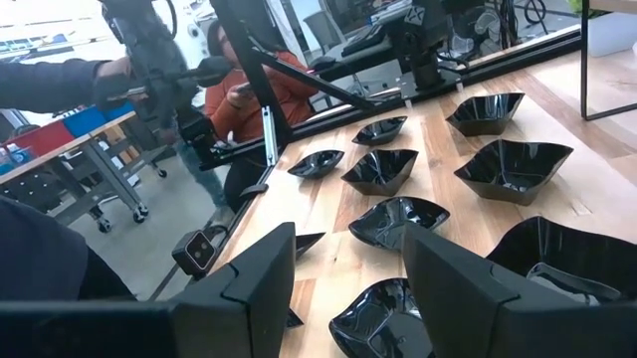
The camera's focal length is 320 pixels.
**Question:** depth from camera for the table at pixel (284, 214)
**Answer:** 20.6 inches

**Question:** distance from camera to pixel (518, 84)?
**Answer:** 23.1 inches

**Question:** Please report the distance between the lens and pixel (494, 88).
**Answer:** 24.2 inches

